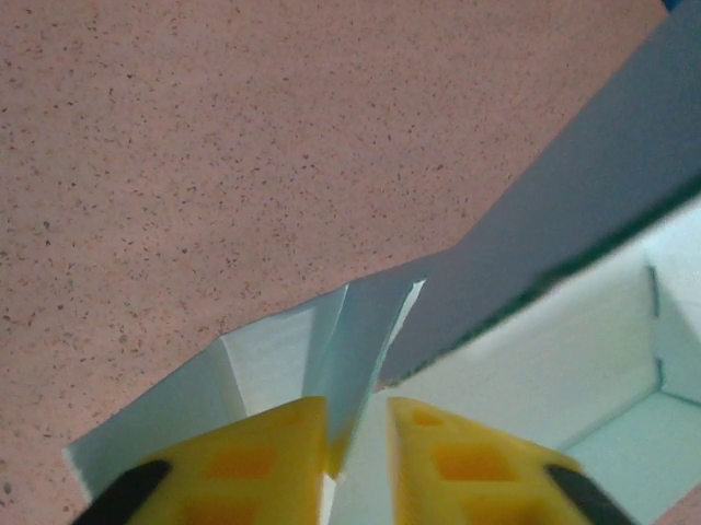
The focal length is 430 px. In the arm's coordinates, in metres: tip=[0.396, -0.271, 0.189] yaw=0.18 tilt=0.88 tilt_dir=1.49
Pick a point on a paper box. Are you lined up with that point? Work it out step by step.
Paper box: at (551, 328)
Where the gripper would land if lowered vertically: (271, 421)
Offset right in the image ≈ 0.102 m
Offset up in the image ≈ 0.037 m
Image right, in the arm's axes = (cos(yaw), sin(yaw)) = (cos(0.18), sin(0.18)) = (0.984, 0.179)
Image up, in the arm's axes = (-sin(yaw), cos(yaw)) = (-0.179, 0.984)
Move = offset right × image right + offset up × image up = 0.102 × (0.984, 0.179) + 0.037 × (-0.179, 0.984) = (0.094, 0.055) m
Target = tip + move = (0.396, -0.271) + (0.094, 0.055) = (0.490, -0.216) m
Distance to move = √(0.094² + 0.055²) = 0.109 m
Lined up (within 0.02 m)? 0.109 ≥ 0.02, so no
